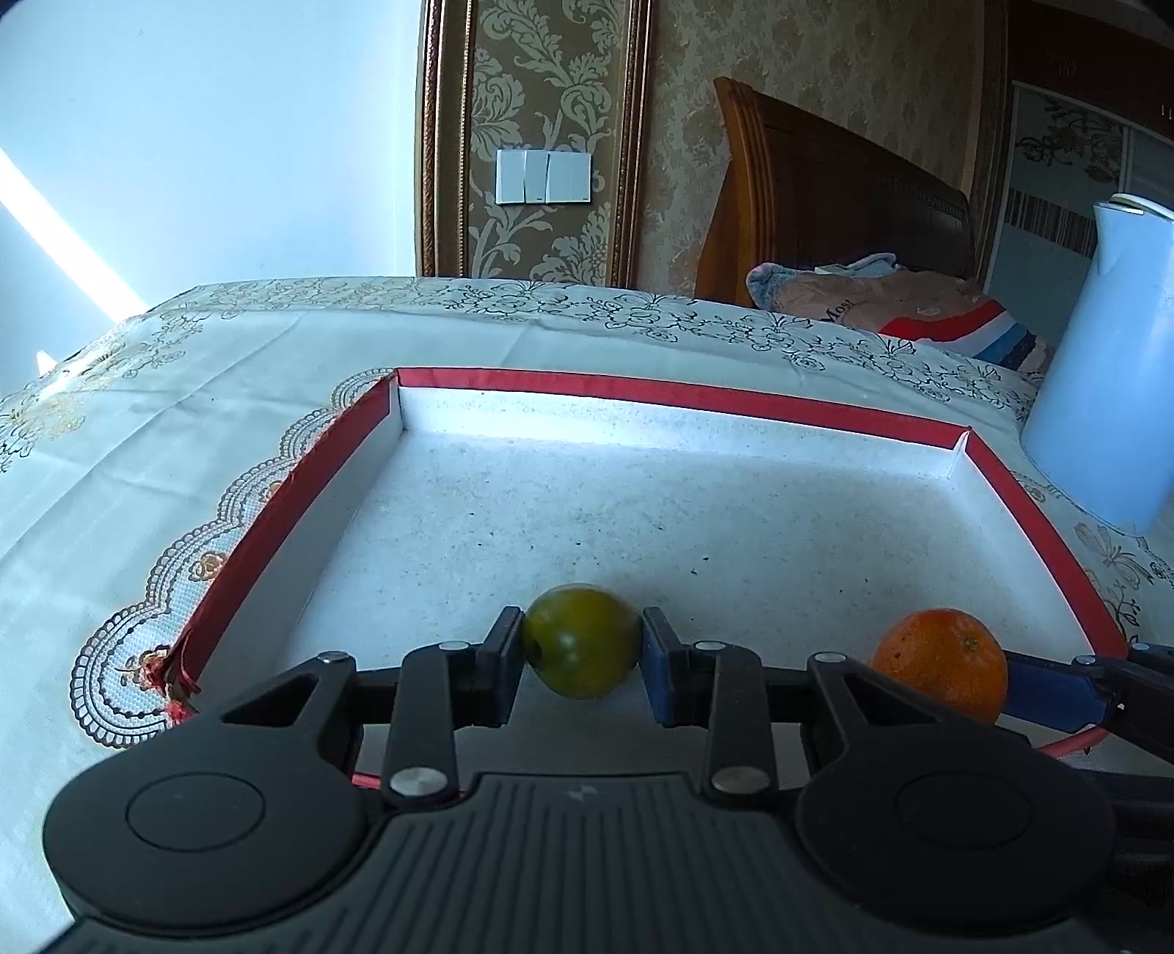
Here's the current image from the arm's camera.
Someone facing the camera is told to glance toward the tray at [784, 528]. With 12 o'clock straight ahead, should they glance nearer 3 o'clock or 9 o'clock? -> 9 o'clock.
Which would be the incorrect pick if the instruction was 'take the one on the right in this view', the orange at [943, 654] or the green fruit at [580, 634]? -> The green fruit.
